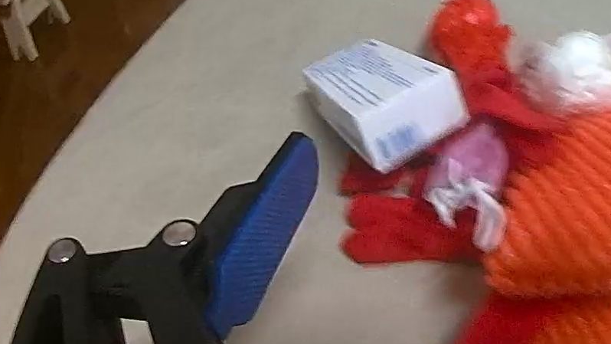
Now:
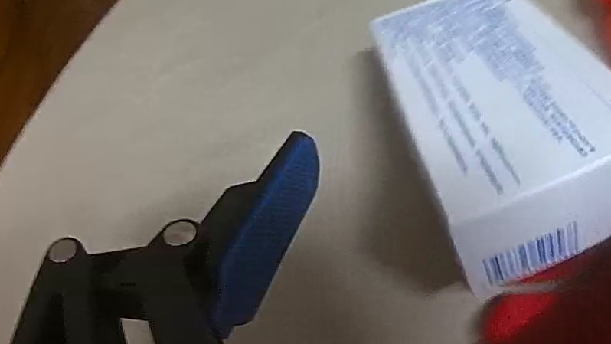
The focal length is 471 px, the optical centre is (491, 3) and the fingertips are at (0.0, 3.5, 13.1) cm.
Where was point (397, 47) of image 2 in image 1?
[322, 78]
